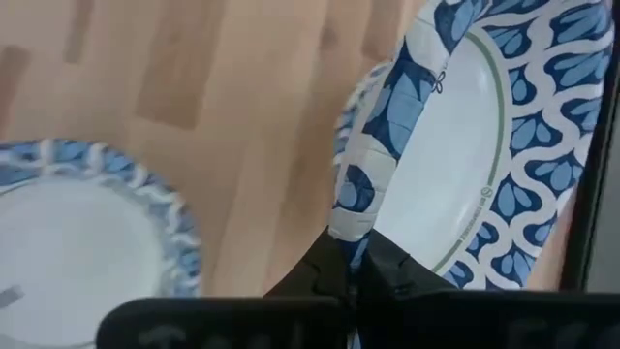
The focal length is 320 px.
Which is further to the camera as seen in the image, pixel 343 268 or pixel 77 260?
pixel 77 260

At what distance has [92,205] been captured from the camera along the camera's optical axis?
234mm

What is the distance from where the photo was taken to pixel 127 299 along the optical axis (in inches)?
9.63

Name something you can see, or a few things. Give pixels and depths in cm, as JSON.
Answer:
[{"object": "lifted bowl", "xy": [465, 145], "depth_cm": 17.1}]

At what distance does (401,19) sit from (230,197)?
251 millimetres

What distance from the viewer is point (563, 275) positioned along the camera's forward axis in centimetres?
42.4

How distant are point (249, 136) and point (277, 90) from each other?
4.9 centimetres

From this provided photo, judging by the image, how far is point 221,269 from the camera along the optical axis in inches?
10.61

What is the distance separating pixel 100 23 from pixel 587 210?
0.589 m

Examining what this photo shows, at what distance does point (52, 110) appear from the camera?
22.3 centimetres

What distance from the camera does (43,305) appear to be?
225 mm

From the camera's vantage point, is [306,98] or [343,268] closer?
[343,268]

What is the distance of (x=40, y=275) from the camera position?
8.82 inches

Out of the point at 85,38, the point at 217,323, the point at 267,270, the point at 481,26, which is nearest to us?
the point at 217,323

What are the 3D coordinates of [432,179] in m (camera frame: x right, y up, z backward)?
(0.065, -0.002, -0.167)

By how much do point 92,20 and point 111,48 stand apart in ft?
0.074

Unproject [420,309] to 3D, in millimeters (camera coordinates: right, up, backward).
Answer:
(17, -20, -48)

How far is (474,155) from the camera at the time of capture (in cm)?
17.6
